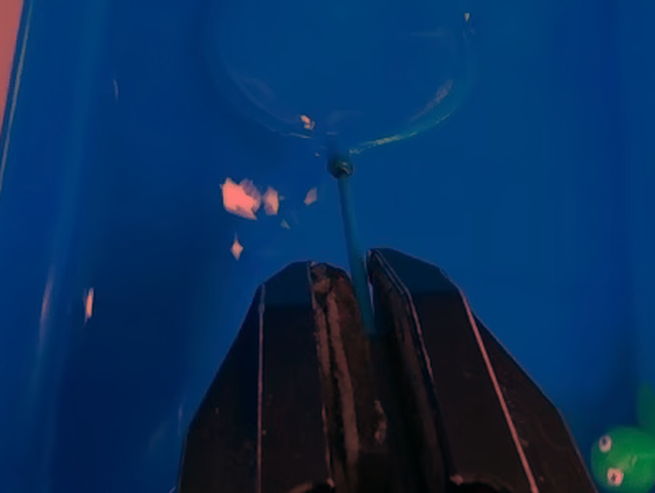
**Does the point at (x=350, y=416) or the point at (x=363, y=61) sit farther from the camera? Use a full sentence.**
Seen from the camera, of the point at (x=350, y=416) and the point at (x=363, y=61) the further one is the point at (x=363, y=61).

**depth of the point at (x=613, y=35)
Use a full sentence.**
The camera sees the point at (x=613, y=35) at a depth of 18.6 centimetres.

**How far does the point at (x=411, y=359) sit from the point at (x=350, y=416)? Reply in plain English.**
Straight-line distance, the point at (x=350, y=416) to the point at (x=411, y=359): 0.9 centimetres.

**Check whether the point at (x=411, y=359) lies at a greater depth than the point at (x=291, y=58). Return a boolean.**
false

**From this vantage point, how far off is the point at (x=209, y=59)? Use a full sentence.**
The camera sees the point at (x=209, y=59) at a depth of 14.5 centimetres.

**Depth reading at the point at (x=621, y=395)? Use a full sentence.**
The depth of the point at (x=621, y=395) is 16.7 centimetres.

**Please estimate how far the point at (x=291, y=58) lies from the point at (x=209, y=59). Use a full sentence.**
The distance from the point at (x=291, y=58) to the point at (x=209, y=59) is 2.0 centimetres.

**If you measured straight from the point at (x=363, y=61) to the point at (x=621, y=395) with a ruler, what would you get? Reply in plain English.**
Straight-line distance, the point at (x=363, y=61) to the point at (x=621, y=395): 10.7 centimetres.

